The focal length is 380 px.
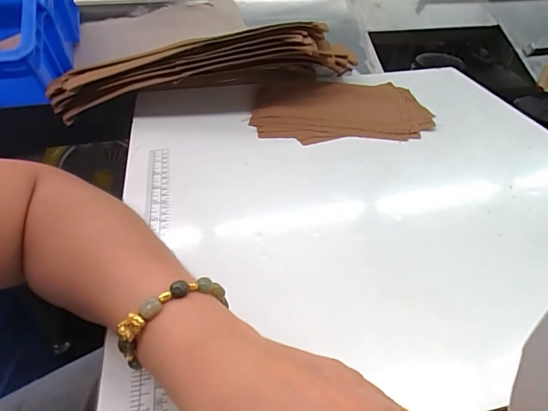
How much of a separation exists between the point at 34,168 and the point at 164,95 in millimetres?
317

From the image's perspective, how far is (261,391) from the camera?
18.1 cm

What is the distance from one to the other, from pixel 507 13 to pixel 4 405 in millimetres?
1164

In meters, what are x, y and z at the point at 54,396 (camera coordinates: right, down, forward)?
(-0.211, 0.183, 0.364)

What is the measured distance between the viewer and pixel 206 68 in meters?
0.52

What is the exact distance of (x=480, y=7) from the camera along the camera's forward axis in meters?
0.89

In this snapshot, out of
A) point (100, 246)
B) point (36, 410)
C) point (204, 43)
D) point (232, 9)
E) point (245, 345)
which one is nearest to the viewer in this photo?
point (245, 345)

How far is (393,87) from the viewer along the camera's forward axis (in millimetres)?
577

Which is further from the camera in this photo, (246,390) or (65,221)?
(65,221)

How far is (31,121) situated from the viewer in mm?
571

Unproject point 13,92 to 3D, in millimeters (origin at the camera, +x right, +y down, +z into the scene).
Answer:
(-363, -157, 530)

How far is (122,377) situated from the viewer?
25.1 centimetres

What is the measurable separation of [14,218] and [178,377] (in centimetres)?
17.0

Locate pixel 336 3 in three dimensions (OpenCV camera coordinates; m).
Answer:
(0.152, -0.491, 0.925)

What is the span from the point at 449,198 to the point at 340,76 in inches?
10.93

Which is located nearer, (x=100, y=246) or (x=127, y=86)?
(x=100, y=246)

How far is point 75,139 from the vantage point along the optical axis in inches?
24.00

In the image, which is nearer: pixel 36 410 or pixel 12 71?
pixel 36 410

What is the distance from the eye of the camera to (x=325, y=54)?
0.51 meters

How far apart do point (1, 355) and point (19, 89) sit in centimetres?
51.4

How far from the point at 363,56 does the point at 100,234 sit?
2.482ft

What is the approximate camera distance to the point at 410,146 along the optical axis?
0.48 meters

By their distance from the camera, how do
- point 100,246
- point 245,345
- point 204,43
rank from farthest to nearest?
1. point 204,43
2. point 100,246
3. point 245,345
